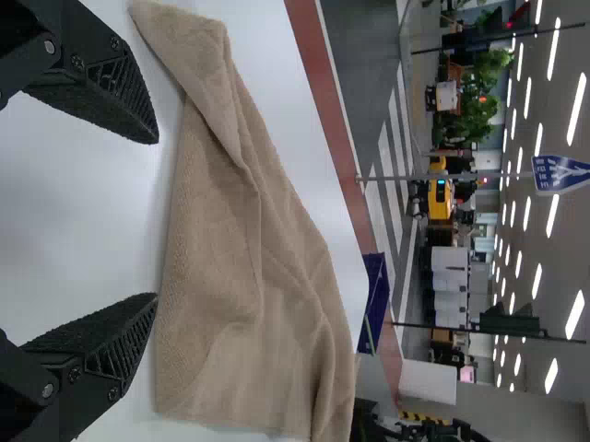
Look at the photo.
The distance from the camera to point (404, 58) is 6.21 metres.
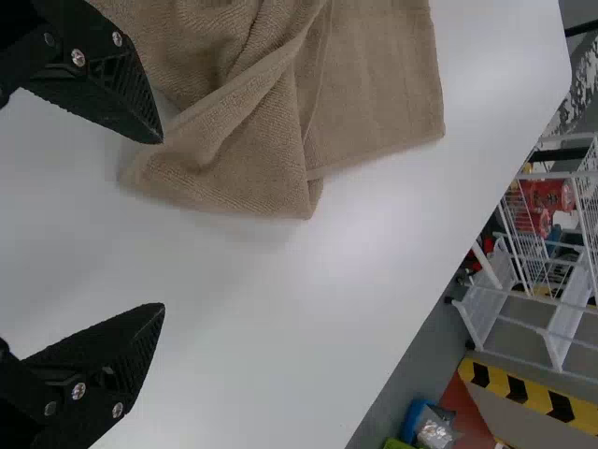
The distance from the camera to point (208, 311) is 0.30 metres.
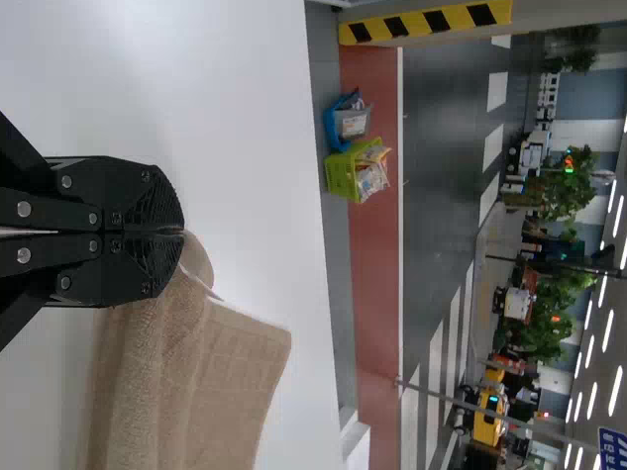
The distance from the camera to point (154, 153) is 0.27 metres.
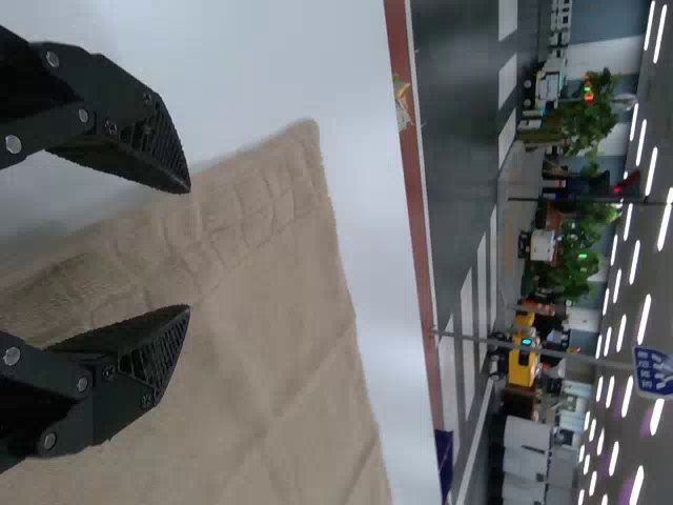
The distance from the camera to point (591, 184) is 6.12 metres.
